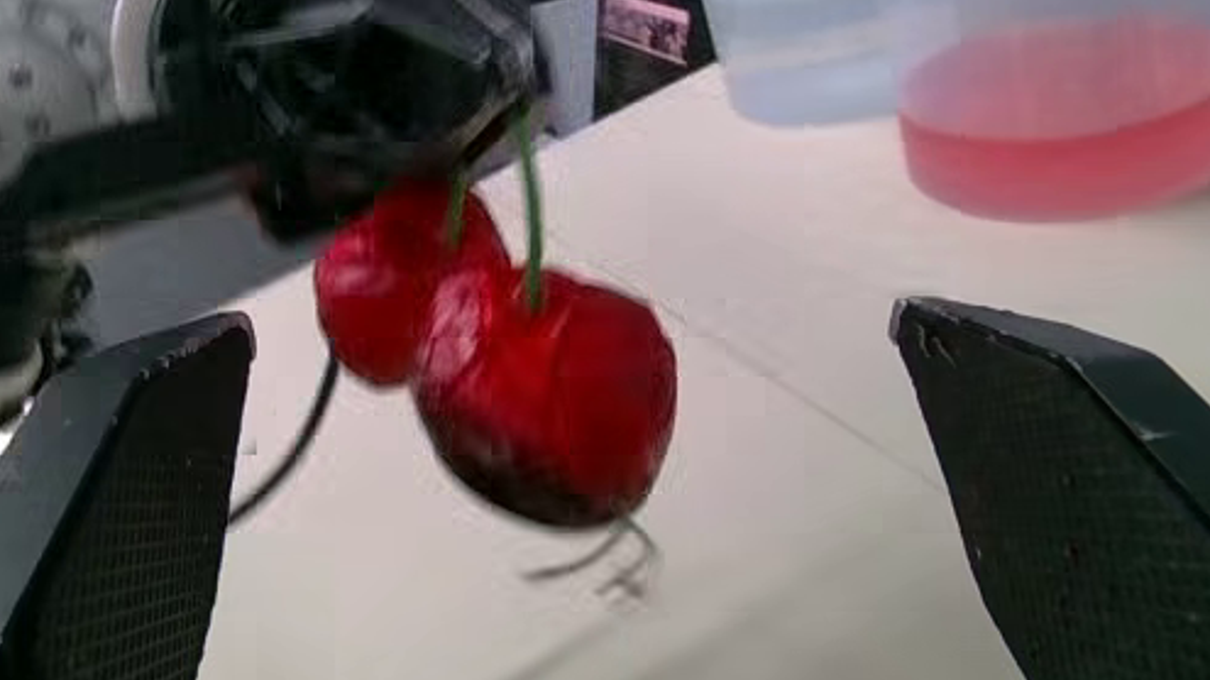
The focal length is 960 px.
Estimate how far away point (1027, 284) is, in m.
0.451
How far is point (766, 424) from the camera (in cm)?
42.5
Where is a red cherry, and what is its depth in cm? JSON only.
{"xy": [548, 407], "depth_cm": 9.4}
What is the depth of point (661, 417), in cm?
9.9
